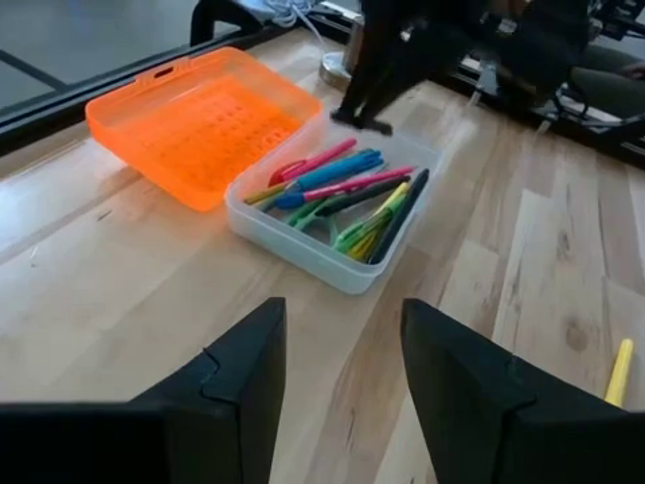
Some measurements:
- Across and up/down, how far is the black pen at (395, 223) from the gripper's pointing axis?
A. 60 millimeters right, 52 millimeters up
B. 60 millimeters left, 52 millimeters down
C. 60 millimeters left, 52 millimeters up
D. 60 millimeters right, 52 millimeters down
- D
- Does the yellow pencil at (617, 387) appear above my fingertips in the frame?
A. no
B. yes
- A
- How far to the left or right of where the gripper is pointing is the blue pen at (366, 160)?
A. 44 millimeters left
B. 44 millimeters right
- B
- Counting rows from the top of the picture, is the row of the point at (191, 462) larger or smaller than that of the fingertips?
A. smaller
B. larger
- B
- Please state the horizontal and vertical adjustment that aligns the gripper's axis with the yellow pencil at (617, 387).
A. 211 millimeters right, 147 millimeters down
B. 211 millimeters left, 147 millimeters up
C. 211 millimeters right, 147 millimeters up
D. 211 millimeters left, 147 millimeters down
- A
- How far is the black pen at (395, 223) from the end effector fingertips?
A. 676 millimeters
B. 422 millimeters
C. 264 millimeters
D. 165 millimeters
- C
